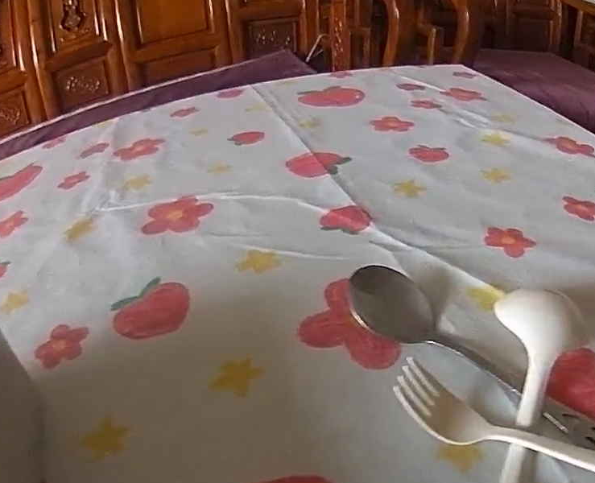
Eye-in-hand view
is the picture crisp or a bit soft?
a bit soft and grainy

Between the strawberry-print cloth at column 244, row 244 and the spot at column 10, row 405, how far is it? Write numbers in words.
eighteen centimetres

If I'm looking through this camera, how far away is the white ladle at column 538, row 332? Write numbers in words.
twenty-one centimetres

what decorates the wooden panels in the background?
they have ornate carved designs on them.

Estimate the distance between the camera and the cream fork at column 469, row 426. Write numbers in words.
twenty centimetres

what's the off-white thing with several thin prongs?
it's a fork.

